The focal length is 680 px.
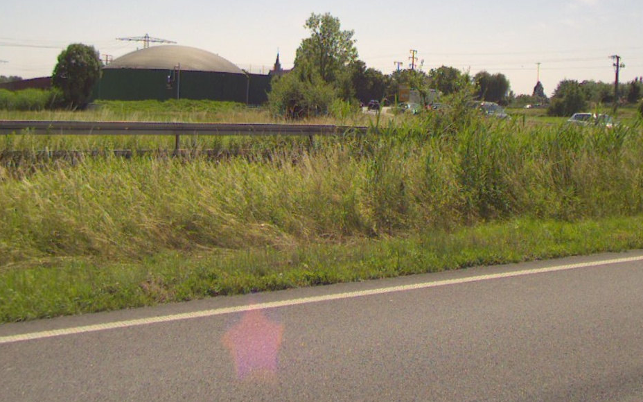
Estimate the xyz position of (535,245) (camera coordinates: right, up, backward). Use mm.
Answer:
(2547, -498, -8363)

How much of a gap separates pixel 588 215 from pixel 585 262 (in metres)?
4.37

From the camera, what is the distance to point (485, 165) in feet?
39.5

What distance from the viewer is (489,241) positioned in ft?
27.6

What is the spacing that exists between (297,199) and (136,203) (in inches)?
98.6

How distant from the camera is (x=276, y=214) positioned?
29.9 ft

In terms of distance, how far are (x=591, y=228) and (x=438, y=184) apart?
85.2 inches

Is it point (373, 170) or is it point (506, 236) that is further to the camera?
point (373, 170)

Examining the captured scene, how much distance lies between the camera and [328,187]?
9.92 metres

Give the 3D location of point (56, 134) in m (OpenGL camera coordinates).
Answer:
(-6.10, 1.47, -15.37)

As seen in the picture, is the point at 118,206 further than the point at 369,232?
No

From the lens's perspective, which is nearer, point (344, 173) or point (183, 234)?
point (183, 234)

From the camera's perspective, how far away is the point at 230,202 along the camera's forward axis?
903 centimetres

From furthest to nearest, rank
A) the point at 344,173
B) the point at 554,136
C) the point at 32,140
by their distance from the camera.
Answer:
the point at 32,140, the point at 554,136, the point at 344,173

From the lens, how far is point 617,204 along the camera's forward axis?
492 inches

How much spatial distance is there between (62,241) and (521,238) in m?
5.46

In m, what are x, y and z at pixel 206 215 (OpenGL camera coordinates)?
(-1.44, -0.18, -8.52)

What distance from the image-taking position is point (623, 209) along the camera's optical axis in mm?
12277

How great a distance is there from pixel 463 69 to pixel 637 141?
10260 mm

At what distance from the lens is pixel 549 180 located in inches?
486

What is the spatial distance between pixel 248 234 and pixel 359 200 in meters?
2.42

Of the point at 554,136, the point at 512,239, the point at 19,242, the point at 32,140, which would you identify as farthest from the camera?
the point at 32,140

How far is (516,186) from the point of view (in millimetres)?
11777
